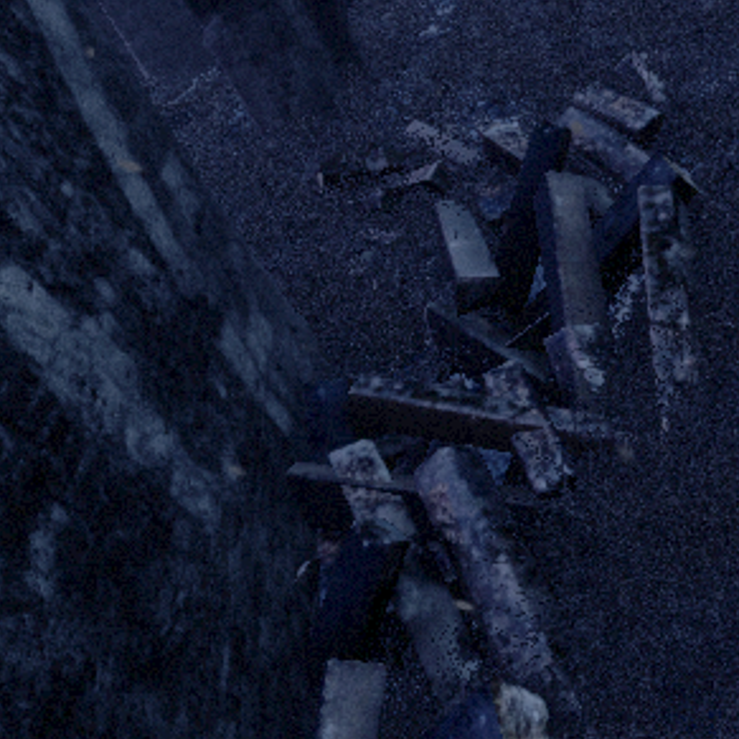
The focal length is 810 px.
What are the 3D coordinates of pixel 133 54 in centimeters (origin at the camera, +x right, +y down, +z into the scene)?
(-373, -525, 1458)

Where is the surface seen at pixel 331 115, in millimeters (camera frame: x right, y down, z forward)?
(-305, -2532, 8318)

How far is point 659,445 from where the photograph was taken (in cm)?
298

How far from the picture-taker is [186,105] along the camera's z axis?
11.6 meters

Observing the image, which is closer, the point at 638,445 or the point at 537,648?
the point at 537,648

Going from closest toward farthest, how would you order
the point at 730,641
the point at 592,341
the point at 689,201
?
the point at 730,641 → the point at 592,341 → the point at 689,201

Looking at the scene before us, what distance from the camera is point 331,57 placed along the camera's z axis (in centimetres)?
866

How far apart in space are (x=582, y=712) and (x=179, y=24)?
554 inches

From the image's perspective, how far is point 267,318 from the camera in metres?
4.15

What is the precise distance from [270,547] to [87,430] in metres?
0.90

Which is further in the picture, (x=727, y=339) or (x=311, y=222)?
(x=311, y=222)

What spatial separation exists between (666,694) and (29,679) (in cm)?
158

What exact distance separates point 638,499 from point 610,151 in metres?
2.67

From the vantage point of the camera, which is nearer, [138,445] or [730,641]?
[730,641]

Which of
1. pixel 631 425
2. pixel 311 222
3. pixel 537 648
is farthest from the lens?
pixel 311 222

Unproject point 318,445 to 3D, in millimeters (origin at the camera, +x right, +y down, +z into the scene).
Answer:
(-192, 340, 3781)

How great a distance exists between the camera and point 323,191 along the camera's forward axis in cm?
658

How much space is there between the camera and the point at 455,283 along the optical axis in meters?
4.21

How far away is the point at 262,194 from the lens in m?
7.07

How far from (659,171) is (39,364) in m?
2.92

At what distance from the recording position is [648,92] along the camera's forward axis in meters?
5.30

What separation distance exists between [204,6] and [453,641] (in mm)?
6968

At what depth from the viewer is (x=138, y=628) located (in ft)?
7.27
